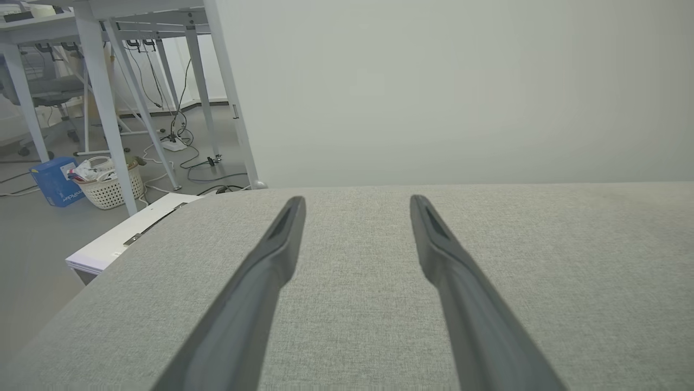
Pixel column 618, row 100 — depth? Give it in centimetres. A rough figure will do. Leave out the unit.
53
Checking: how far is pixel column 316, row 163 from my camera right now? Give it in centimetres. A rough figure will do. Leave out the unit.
70
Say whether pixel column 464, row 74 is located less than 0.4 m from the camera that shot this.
No
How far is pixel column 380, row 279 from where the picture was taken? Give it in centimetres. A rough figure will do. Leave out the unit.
26
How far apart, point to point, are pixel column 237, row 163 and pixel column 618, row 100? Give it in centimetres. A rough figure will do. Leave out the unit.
158
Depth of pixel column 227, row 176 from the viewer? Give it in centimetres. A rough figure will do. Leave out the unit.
140
